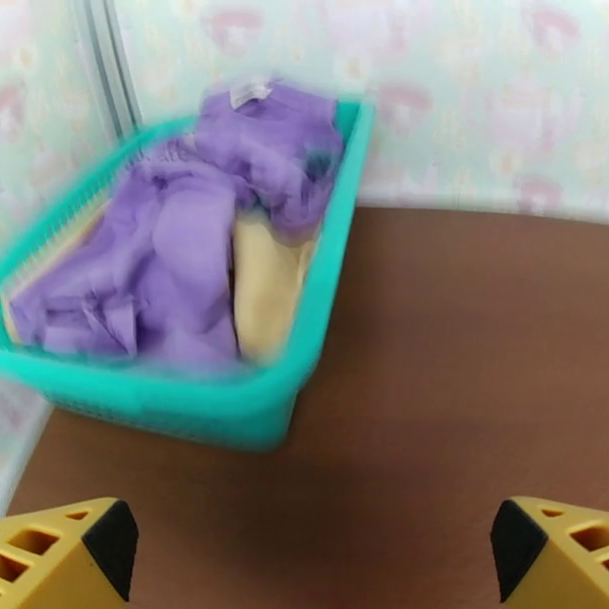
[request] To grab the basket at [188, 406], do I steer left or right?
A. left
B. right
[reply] A
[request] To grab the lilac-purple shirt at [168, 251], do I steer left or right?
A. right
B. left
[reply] B
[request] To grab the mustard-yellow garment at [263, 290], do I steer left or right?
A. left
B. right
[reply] A
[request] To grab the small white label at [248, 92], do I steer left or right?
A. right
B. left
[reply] B
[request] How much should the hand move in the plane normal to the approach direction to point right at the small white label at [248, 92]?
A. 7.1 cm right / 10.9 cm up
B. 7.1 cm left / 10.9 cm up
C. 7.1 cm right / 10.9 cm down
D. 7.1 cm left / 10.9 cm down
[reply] B
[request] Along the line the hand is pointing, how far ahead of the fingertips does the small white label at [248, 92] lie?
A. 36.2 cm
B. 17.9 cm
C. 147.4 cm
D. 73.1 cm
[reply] A
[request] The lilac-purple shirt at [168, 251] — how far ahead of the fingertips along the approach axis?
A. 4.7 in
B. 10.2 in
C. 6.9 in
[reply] C
